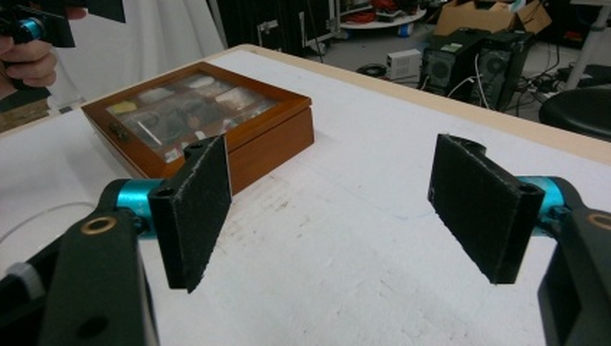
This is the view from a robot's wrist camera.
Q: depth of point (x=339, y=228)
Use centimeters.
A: 29.3 cm.
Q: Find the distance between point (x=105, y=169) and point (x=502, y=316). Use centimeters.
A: 45.7 cm.
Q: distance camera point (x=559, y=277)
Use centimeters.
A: 6.8 cm.
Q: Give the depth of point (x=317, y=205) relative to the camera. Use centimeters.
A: 31.9 cm.
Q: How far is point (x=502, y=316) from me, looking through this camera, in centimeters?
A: 21.7 cm.
